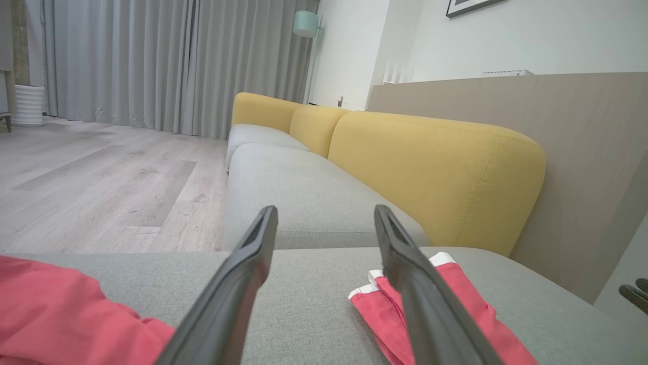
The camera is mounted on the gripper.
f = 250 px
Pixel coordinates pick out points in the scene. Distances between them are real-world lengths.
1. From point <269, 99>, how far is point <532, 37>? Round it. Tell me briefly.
Approximately 222 centimeters.
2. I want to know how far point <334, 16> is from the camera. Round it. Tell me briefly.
The camera is 264 centimeters from point <334, 16>.
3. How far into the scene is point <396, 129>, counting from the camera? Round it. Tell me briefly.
Its depth is about 104 centimeters.
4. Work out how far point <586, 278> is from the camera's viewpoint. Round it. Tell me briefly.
Roughly 68 centimeters.
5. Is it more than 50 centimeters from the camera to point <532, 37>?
Yes.
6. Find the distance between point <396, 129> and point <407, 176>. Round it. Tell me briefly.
Just about 24 centimeters.
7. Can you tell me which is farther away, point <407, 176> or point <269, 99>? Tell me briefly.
point <269, 99>
